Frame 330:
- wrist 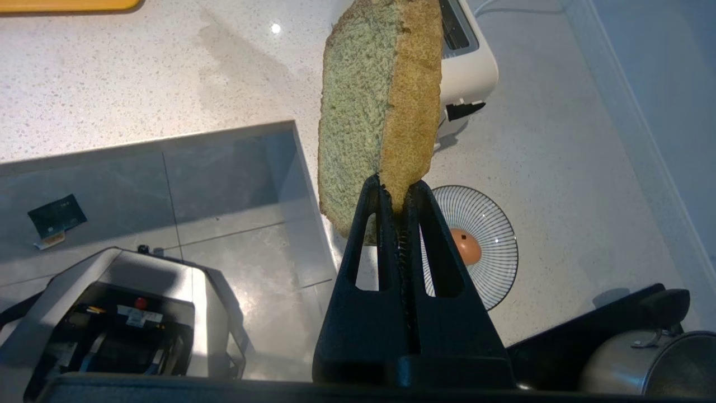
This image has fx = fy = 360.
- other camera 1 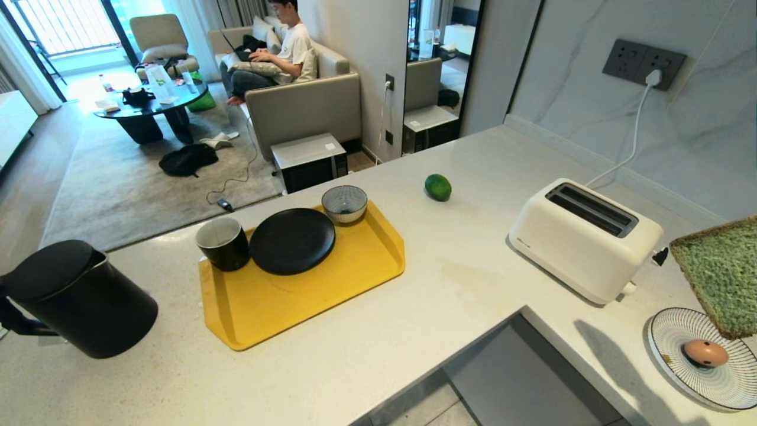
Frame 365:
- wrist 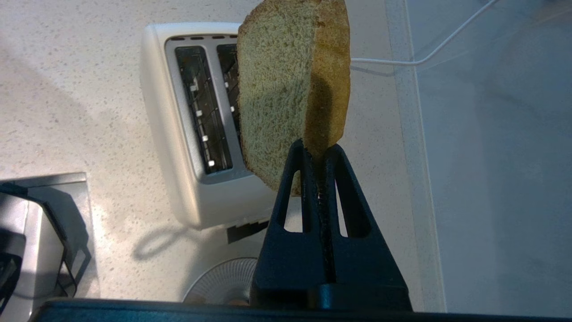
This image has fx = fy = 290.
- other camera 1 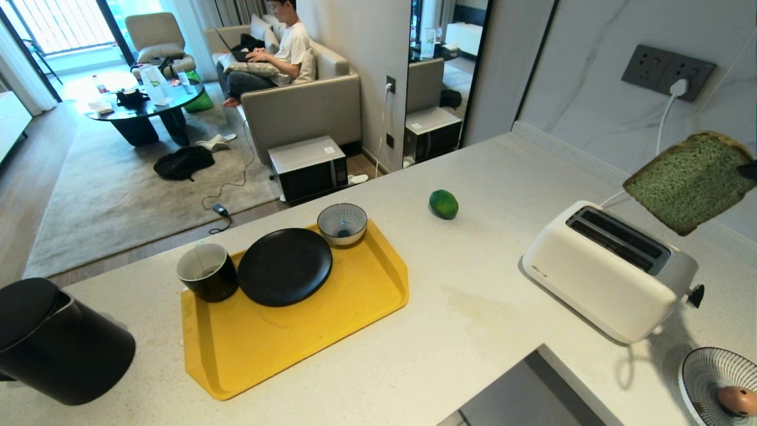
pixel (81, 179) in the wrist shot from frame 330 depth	1211 millimeters
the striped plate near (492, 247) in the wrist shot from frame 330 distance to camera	535 millimeters
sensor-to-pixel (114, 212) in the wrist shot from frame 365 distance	387 millimeters
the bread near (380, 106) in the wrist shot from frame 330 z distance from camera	129 millimeters
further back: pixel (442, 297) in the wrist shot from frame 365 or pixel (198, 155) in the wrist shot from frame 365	pixel (442, 297) in the wrist shot from frame 365
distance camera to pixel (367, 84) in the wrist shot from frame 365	604 millimeters
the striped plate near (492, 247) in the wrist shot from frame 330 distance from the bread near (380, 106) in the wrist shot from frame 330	460 millimeters
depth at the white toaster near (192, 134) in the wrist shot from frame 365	277 millimeters
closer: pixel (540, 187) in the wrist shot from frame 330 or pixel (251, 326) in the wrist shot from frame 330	pixel (540, 187) in the wrist shot from frame 330
